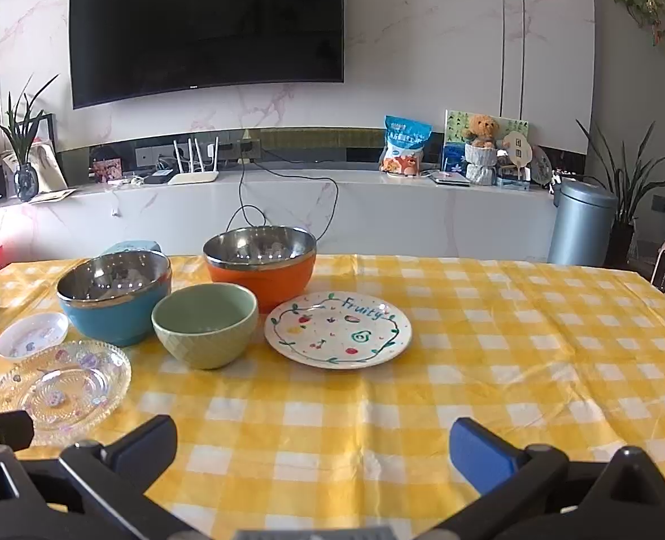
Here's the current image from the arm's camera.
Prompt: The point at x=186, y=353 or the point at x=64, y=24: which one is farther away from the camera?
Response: point at x=64, y=24

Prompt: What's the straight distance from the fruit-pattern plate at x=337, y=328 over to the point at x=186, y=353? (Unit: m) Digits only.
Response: 0.159

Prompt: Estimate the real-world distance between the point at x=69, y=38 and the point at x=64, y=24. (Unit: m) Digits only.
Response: 0.168

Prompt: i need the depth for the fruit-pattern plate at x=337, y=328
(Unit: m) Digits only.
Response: 0.431

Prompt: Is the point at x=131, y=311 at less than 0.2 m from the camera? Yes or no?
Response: No

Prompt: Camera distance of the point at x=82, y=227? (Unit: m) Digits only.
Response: 1.633

